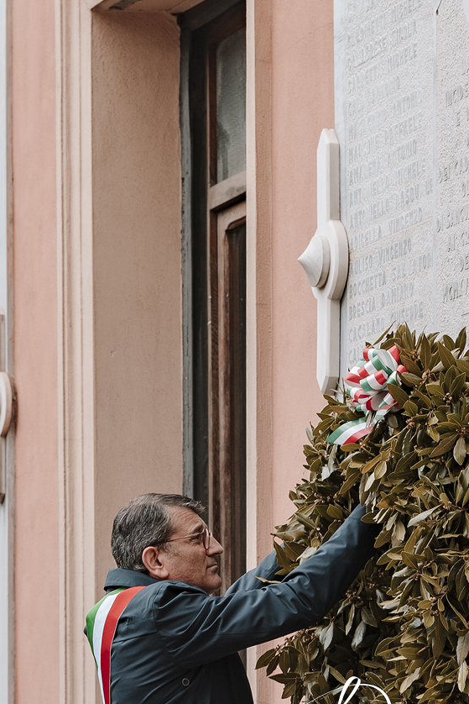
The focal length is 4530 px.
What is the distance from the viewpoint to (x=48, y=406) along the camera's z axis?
55.3 feet

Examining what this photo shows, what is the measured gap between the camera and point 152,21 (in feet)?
55.0

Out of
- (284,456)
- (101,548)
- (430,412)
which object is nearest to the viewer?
(430,412)

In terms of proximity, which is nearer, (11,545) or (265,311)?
(265,311)

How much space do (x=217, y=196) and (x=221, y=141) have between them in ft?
0.77

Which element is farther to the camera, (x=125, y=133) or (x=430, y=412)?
(x=125, y=133)

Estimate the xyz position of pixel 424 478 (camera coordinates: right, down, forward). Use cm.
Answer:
(42, 28, 992)

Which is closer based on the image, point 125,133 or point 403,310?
point 403,310

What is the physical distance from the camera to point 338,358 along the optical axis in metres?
12.5

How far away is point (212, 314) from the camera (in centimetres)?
1667

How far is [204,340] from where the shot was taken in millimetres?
16700

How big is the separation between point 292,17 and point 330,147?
3.60ft

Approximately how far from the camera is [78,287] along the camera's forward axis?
16512mm

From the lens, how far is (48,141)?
17.2 meters

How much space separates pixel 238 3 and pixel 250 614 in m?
6.24

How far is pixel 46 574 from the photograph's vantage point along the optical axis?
16.8 meters

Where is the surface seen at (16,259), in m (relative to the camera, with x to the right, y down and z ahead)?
(-0.85, -0.36, 17.65)

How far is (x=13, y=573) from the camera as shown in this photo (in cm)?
1737

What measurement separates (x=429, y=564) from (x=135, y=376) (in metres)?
6.63

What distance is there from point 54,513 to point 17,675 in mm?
847

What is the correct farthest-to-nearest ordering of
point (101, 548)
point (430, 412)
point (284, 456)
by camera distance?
point (101, 548)
point (284, 456)
point (430, 412)

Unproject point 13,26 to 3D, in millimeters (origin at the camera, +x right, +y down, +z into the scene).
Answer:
(-874, -1283, 17946)

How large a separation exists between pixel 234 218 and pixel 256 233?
2.62 m
